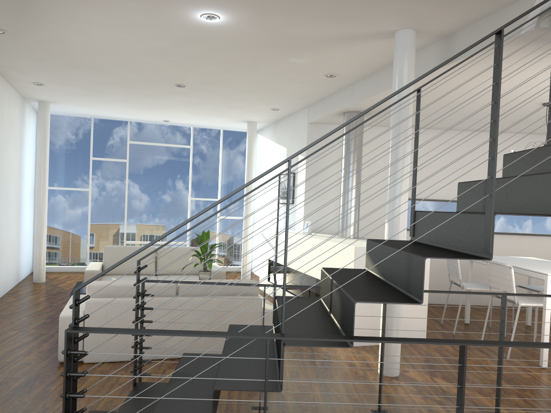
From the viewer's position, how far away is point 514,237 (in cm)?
606

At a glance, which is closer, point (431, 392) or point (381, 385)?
point (381, 385)

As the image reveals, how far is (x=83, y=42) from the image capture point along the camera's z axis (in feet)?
12.6

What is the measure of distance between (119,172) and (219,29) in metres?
4.71

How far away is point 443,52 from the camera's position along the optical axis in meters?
3.41

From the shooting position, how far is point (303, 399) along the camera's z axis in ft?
9.40

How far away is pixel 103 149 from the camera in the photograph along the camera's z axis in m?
7.51

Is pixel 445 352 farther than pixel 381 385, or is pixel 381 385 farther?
pixel 445 352

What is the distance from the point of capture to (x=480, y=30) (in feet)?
10.0

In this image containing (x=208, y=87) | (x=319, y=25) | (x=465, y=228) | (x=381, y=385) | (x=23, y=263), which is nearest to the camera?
(x=465, y=228)

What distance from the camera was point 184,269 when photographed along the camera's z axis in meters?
6.10

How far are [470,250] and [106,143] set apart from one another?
674cm

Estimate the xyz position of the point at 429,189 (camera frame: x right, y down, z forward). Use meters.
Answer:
(1.94, -0.38, 6.00)

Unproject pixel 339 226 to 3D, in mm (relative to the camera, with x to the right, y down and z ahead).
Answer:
(695, 78, 5199)

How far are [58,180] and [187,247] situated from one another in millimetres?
2600

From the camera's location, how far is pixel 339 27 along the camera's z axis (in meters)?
3.28

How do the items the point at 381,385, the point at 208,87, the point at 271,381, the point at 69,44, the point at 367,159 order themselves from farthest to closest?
the point at 367,159
the point at 208,87
the point at 69,44
the point at 381,385
the point at 271,381

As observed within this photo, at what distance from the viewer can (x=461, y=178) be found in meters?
6.01

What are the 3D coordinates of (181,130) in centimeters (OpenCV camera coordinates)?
(-155, -146, 788)

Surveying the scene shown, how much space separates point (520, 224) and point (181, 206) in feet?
16.6

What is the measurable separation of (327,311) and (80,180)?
620cm

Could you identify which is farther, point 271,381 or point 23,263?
point 23,263

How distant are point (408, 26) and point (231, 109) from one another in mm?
3422
